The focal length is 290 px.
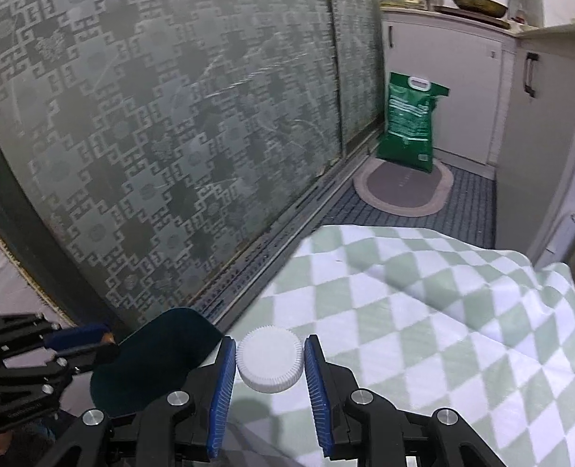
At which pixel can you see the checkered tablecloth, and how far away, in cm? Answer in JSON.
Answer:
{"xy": [434, 308], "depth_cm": 19.4}

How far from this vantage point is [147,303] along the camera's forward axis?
0.492 metres

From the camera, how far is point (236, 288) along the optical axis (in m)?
0.705

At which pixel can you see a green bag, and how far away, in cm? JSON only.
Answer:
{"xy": [408, 123], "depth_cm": 111.0}

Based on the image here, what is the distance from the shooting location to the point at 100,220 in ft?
1.211

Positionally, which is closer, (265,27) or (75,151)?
(75,151)

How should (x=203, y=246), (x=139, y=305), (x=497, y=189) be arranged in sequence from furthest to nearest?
1. (x=497, y=189)
2. (x=203, y=246)
3. (x=139, y=305)

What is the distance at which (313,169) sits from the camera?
886mm

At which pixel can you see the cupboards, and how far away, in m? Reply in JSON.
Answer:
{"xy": [449, 69], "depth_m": 0.934}

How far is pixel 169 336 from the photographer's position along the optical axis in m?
0.426

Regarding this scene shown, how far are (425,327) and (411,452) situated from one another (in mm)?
142

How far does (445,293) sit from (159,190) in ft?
1.450

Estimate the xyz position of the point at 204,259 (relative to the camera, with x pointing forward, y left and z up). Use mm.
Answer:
(597, 178, -54)

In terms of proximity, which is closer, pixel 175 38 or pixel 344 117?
pixel 175 38

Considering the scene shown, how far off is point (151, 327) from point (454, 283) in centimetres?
41.0

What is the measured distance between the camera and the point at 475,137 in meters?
1.046

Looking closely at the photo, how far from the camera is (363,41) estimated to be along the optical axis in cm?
97.9

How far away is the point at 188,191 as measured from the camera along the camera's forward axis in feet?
1.668

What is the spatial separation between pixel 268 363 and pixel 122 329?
0.473 meters

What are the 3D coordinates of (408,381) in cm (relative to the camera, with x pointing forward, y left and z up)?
(15.6, -8.0, -9.3)

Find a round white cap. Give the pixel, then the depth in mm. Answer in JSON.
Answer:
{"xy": [268, 359], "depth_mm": 103}
